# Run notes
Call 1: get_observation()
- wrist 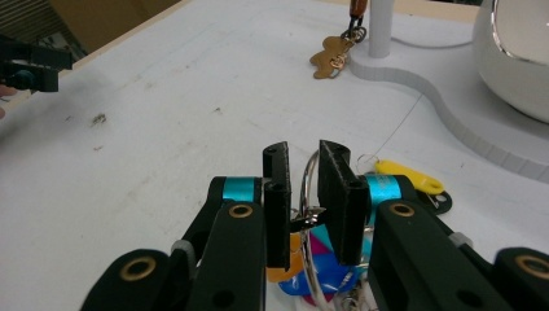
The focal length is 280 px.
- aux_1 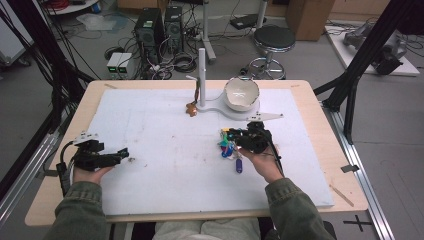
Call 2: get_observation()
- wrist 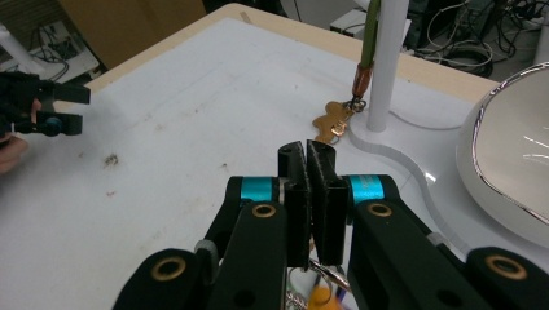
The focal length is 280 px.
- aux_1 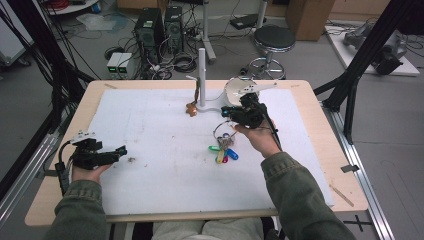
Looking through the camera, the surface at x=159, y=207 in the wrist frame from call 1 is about 23 centimetres away.
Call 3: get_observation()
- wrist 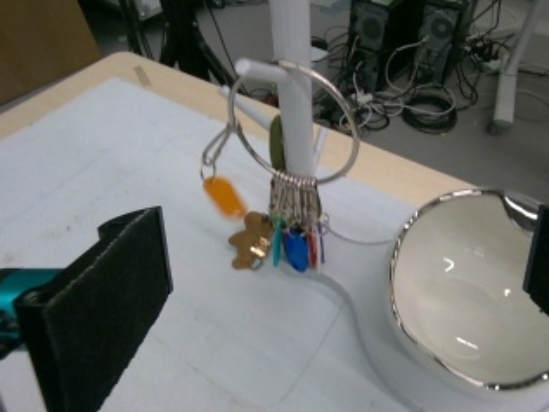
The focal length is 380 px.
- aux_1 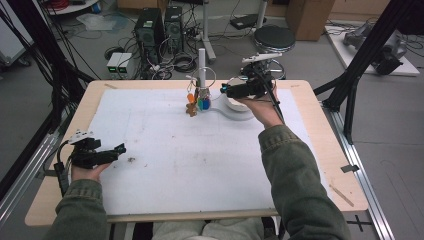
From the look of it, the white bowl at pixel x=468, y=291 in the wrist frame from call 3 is 28 centimetres from the camera.
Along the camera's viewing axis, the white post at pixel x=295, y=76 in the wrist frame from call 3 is 21 centimetres out.
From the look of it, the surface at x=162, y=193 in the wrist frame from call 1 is 24 centimetres from the camera.
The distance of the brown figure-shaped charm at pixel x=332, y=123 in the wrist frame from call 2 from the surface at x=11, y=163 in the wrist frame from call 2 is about 39 centimetres.
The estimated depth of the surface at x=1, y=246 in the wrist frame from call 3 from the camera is 39 centimetres.
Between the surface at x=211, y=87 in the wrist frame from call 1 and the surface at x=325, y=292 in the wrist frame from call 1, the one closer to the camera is the surface at x=325, y=292 in the wrist frame from call 1.
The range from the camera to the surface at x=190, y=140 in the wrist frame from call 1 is 28 centimetres.
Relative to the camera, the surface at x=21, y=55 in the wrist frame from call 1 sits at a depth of 33 centimetres.
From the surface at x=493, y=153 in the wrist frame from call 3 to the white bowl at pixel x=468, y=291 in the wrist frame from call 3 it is 124 centimetres.
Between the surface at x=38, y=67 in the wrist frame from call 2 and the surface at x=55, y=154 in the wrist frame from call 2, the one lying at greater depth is the surface at x=38, y=67 in the wrist frame from call 2.
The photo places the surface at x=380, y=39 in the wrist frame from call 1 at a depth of 27 centimetres.
